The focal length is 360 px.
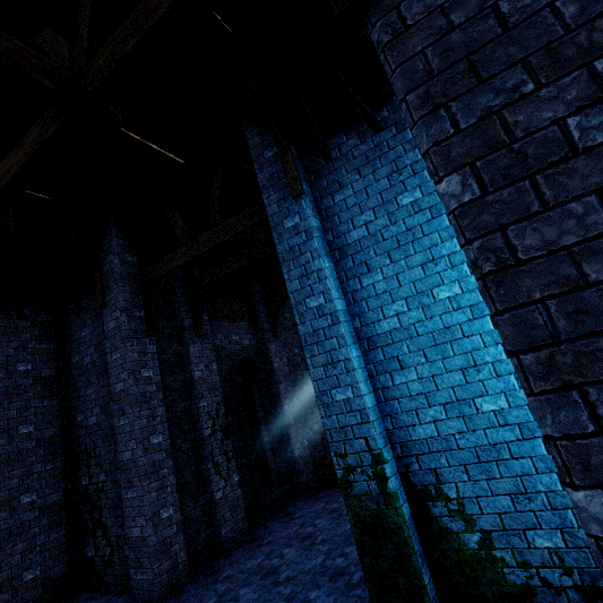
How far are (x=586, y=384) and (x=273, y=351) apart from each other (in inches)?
471

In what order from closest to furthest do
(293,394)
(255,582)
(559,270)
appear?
(559,270) < (255,582) < (293,394)

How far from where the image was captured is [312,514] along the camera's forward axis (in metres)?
10.0

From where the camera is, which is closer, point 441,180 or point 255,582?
point 441,180

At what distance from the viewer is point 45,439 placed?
9031mm

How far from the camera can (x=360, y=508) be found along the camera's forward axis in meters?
5.30

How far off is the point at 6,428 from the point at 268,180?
8.51 metres

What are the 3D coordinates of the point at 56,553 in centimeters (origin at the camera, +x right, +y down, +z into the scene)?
(-582, 595, 851)

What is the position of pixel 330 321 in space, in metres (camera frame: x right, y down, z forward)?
(0.45, 0.31, 5.75)

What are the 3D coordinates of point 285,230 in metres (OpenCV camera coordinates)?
(-0.29, -1.26, 6.30)

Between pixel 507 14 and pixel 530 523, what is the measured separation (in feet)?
17.1

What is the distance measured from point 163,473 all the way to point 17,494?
3602 millimetres

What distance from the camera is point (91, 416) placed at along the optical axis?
907 centimetres

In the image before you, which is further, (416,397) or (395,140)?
(395,140)

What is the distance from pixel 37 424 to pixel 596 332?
11242 mm

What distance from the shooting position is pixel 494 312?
72.6 inches

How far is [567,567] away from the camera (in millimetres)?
4407

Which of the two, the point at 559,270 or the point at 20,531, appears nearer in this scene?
the point at 559,270

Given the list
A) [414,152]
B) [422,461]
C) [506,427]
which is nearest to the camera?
[506,427]

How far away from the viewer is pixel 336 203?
20.3 ft

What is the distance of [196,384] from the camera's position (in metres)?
9.62

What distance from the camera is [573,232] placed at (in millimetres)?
1688

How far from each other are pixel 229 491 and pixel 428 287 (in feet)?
24.4
